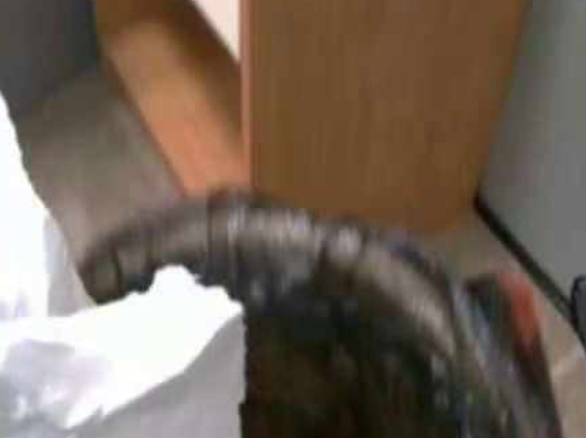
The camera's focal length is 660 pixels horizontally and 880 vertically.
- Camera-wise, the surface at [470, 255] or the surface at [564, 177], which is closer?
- The surface at [564, 177].
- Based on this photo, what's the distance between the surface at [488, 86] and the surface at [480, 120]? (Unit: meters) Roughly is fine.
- 0.04 metres.
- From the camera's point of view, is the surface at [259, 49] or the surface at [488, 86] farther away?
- The surface at [488, 86].
